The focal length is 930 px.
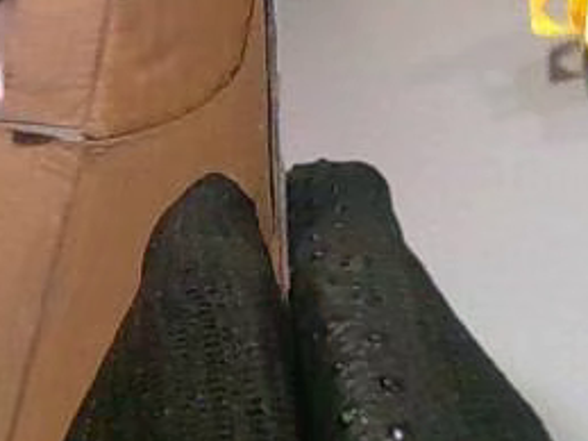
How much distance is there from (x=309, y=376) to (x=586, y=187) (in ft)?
0.965

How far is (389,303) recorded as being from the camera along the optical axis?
70mm

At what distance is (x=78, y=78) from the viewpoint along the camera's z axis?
22.1 cm

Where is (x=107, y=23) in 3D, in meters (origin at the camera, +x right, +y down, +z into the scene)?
(-0.045, -0.048, 0.218)

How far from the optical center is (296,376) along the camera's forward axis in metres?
0.069

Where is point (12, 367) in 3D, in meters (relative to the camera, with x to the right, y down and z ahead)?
(-0.066, 0.034, 0.212)

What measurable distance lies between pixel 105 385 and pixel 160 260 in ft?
0.041

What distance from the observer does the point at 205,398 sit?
63mm

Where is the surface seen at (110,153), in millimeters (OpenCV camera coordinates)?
(-43, -16, 209)

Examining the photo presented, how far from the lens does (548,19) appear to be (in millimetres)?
403

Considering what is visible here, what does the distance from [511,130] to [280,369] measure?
352mm

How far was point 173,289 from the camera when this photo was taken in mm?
71

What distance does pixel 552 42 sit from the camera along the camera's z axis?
0.470 meters

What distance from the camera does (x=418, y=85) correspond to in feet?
1.620

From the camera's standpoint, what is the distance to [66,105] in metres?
0.220
